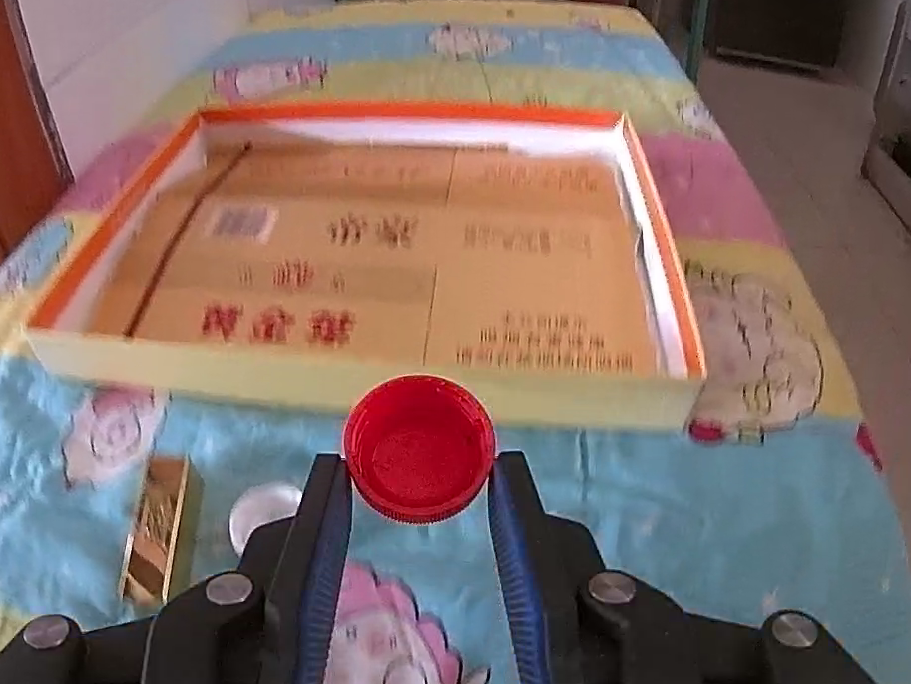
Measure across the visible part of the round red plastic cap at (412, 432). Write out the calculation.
Physical span ≈ 3.1 cm
Opposite edges: (387, 381), (453, 514)
Span in pixels = √((453 − 387)² + (514 − 381)²) = 148 px
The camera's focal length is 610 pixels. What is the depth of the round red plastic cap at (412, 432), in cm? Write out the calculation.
Distance from the camera = focal length × physical span ÷ span in pixels = 610 × 3.1 ÷ 148 = 12.8 cm
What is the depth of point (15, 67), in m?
0.336
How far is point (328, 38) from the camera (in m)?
0.610
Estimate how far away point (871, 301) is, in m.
1.034
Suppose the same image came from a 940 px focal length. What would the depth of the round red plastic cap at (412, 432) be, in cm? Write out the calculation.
Distance from the camera = focal length × physical span ÷ span in pixels = 940 × 3.1 ÷ 148 = 19.7 cm
